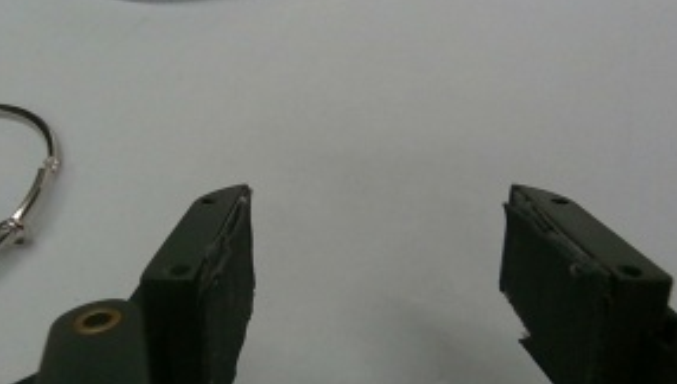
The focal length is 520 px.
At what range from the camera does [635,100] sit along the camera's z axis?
6.65 inches

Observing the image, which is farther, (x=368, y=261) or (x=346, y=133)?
(x=346, y=133)

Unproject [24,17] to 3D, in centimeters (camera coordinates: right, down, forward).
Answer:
(-14.6, -8.1, 23.6)

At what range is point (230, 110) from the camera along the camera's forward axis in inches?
7.27

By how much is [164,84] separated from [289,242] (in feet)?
0.30

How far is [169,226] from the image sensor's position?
0.16 metres

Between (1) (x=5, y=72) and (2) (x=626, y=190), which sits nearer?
(2) (x=626, y=190)

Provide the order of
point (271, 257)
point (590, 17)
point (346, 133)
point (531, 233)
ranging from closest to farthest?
1. point (531, 233)
2. point (271, 257)
3. point (346, 133)
4. point (590, 17)

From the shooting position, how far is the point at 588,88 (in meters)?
0.17

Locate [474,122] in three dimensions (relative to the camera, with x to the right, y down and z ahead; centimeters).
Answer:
(4.5, -2.3, 17.0)

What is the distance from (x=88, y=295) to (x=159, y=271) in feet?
0.29

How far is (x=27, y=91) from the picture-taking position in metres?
0.20

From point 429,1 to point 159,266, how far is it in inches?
7.06

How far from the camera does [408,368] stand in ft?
0.41

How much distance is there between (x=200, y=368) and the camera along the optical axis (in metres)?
0.07

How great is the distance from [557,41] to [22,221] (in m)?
0.19

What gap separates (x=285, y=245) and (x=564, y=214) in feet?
0.27

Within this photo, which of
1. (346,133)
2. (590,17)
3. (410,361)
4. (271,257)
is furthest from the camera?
(590,17)

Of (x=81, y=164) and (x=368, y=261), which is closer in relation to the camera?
(x=368, y=261)

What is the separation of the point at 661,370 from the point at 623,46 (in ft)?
0.50

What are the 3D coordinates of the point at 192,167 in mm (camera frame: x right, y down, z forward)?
(-48, -8, 170)

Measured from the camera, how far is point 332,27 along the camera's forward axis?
8.22 inches

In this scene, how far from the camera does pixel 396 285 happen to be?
0.14 metres
